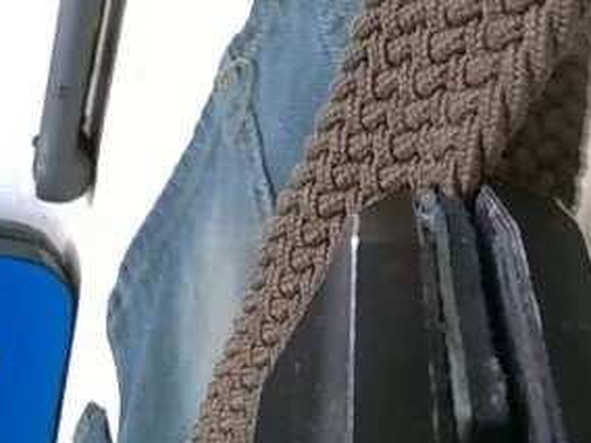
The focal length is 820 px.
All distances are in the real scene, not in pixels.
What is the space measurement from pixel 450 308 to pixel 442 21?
0.040 m

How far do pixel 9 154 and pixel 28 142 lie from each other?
1.9cm

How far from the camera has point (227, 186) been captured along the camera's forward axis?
1.057 feet

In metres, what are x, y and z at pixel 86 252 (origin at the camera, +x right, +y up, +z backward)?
(-0.160, -0.024, -0.664)

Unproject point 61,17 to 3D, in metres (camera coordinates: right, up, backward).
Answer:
(-0.167, 0.148, -0.615)

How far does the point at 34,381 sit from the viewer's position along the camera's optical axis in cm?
65.2

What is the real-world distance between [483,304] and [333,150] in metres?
0.049

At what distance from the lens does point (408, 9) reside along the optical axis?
98 mm

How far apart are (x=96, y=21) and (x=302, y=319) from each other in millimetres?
584

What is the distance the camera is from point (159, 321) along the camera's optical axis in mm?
383

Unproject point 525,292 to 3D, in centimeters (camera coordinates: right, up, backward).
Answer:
(1.9, -0.6, -6.7)

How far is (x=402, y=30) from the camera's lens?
100 millimetres

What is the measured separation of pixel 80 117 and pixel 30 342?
0.172 meters

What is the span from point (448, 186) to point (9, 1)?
2.177 feet

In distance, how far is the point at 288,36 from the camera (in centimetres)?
27.8

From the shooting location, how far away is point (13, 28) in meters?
0.693

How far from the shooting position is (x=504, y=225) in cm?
7.9

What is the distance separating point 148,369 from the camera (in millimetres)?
385
